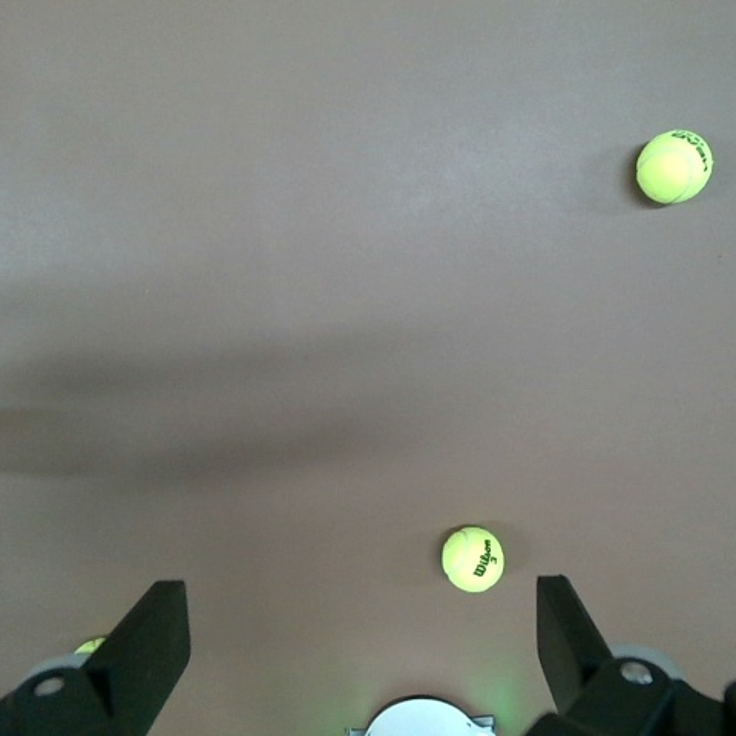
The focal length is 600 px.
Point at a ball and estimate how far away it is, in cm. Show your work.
Location: (676, 160)
Endpoints: (674, 131), (674, 203)
Span in pixels = 203 − 131 = 72 px
Actual span ≈ 6.5 cm
Distance from the camera = focal length × actual span / span in pixels = 600 × 6.5 / 72 = 54.2 cm
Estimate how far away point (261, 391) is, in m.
0.655
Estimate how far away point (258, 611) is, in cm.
71.5
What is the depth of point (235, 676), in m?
0.736
